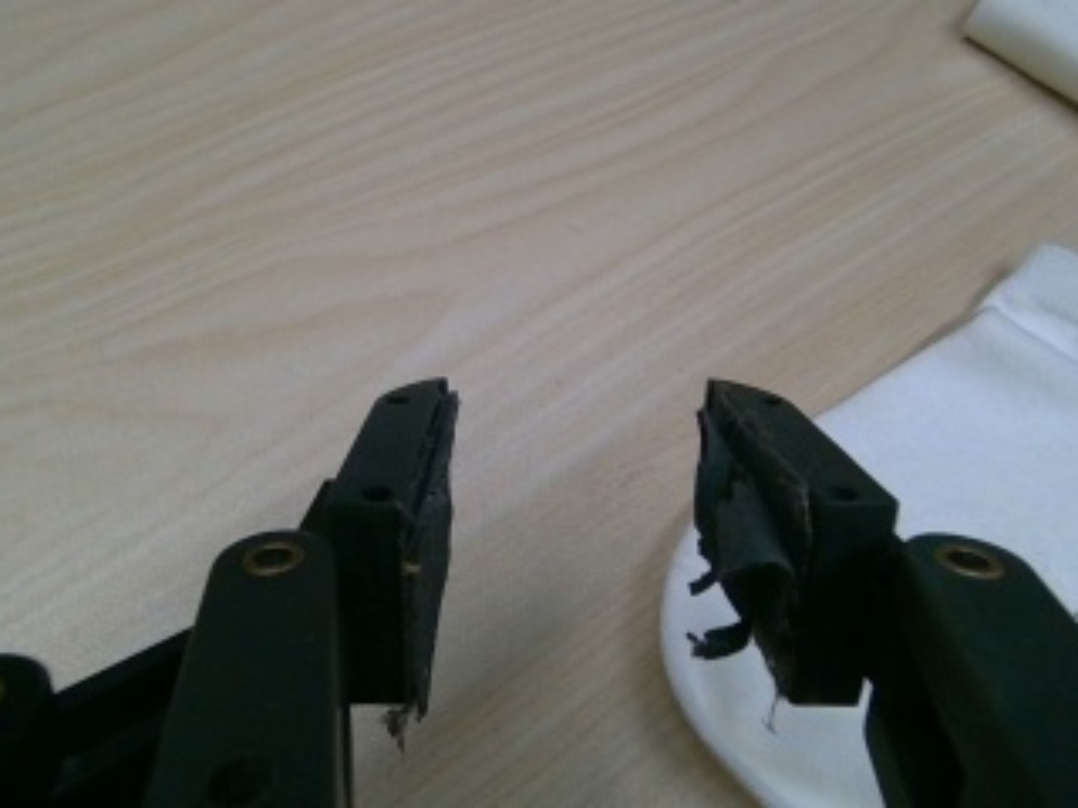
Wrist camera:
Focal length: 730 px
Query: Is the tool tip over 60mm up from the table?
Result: no
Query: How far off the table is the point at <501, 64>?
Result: approx. 0mm
